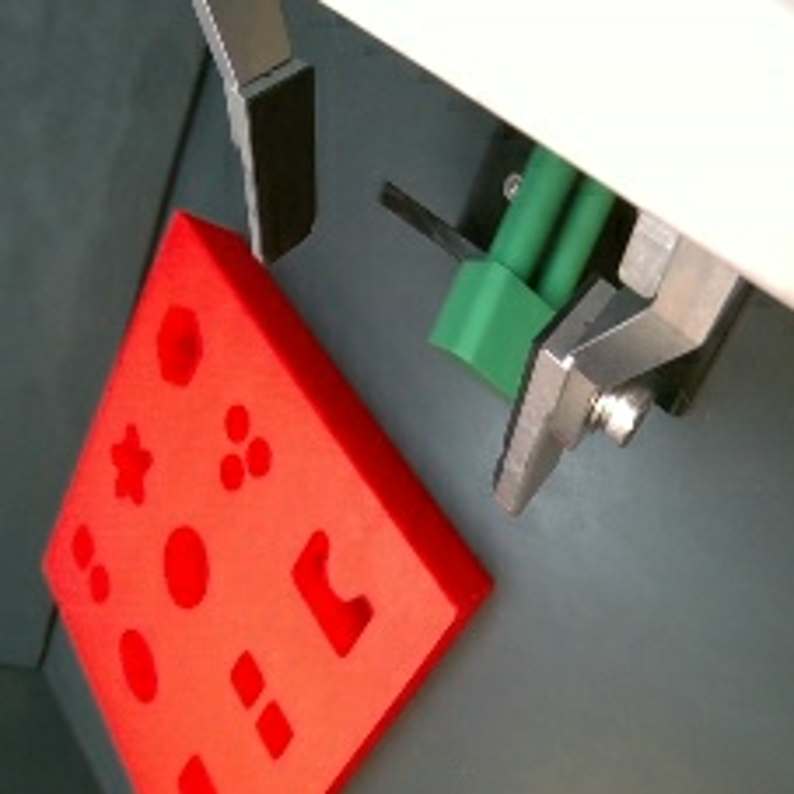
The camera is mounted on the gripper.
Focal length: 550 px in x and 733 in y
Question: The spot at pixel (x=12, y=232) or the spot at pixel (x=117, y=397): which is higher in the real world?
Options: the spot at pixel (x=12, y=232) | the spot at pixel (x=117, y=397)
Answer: the spot at pixel (x=12, y=232)

